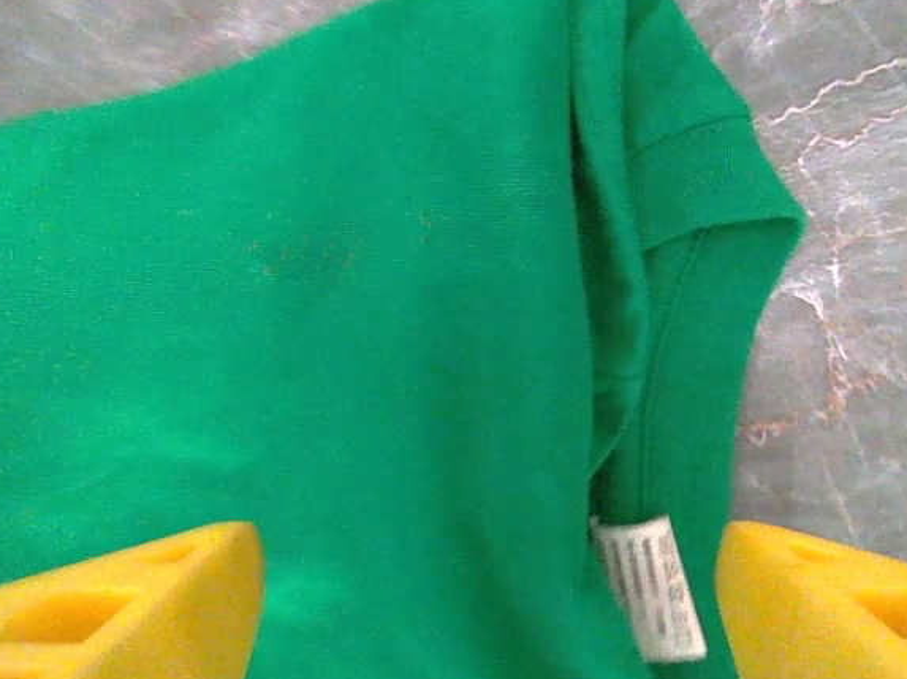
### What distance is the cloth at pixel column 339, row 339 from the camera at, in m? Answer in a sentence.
From the viewpoint of this photo, the cloth at pixel column 339, row 339 is 0.128 meters away.

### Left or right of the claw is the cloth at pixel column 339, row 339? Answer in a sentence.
To line up with the cloth at pixel column 339, row 339, the gripper must shift left.

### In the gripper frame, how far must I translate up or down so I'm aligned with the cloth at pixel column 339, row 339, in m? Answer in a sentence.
In the eye-in-hand camera, the up/down gap between the gripper's aim and the cloth at pixel column 339, row 339 is 0.012 meters up.

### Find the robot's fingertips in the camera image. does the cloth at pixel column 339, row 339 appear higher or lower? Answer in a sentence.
The cloth at pixel column 339, row 339 is higher in the camera image.

